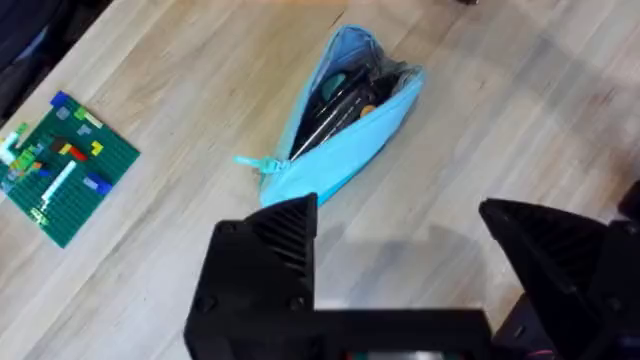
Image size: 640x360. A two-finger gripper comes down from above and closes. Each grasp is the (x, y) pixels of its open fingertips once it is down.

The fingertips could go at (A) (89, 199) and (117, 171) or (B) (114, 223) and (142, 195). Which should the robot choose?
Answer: A

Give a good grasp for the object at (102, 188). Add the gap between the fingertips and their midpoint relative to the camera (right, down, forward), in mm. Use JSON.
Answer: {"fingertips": [[93, 195], [111, 173]], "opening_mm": 37, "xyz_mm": [-290, 1, 491]}

